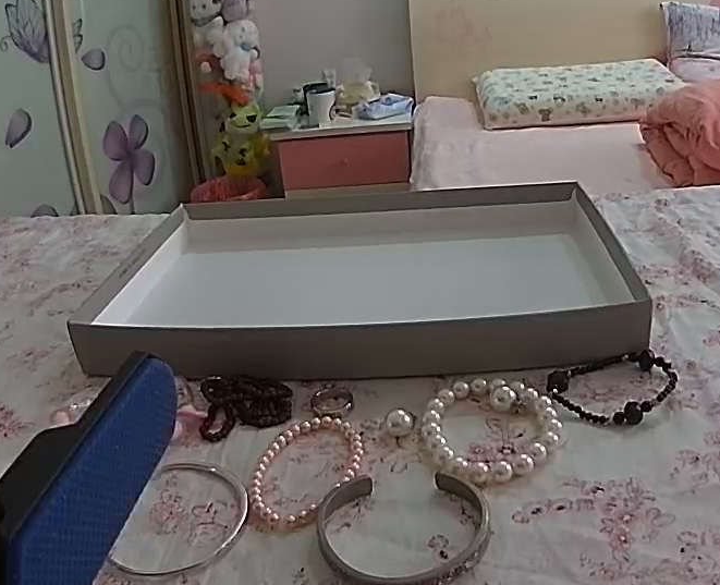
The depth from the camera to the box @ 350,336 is 34.5 centimeters.
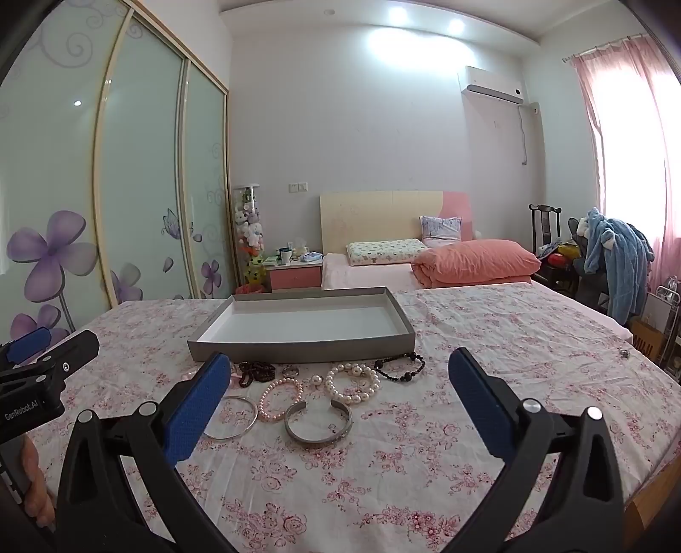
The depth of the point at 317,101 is 214.6 centimeters.
